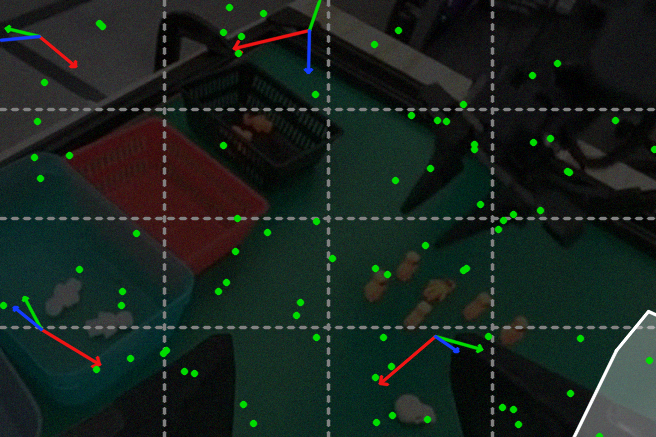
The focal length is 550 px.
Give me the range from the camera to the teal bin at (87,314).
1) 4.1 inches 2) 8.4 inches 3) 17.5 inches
3
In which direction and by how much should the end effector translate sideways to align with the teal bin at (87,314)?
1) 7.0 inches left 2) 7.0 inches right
1
